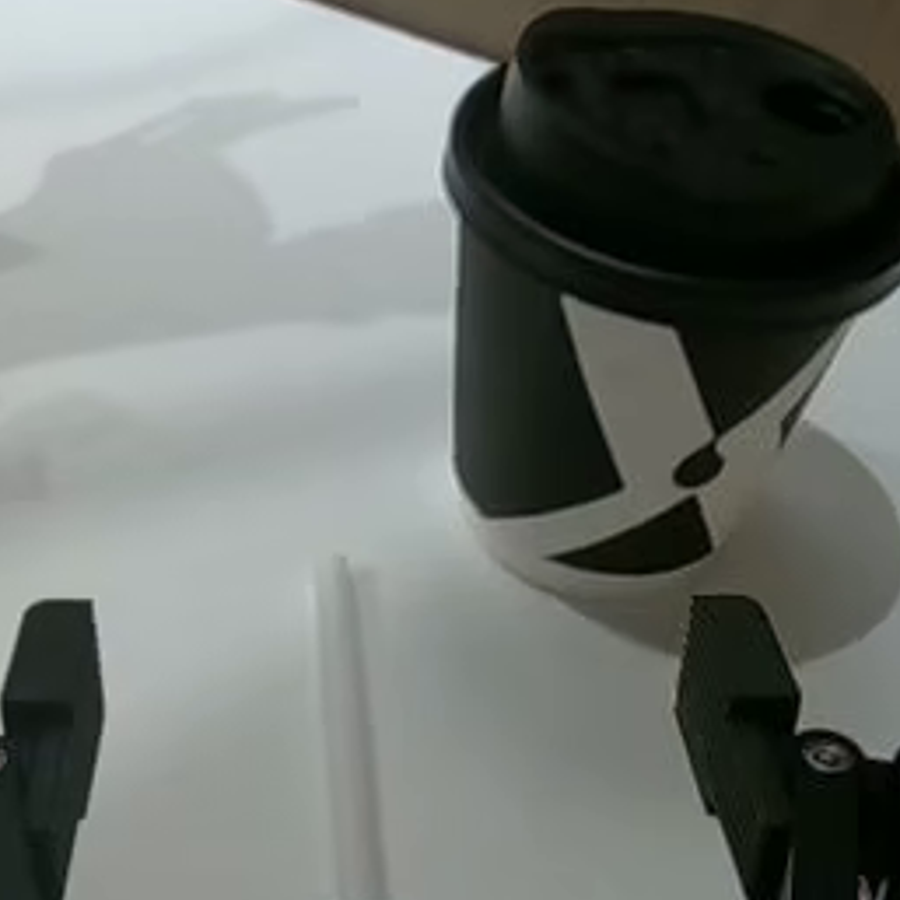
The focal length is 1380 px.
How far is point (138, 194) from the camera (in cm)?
42.1
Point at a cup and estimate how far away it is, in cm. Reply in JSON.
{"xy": [684, 190], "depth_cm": 23.5}
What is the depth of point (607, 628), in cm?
30.6
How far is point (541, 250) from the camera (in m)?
0.243
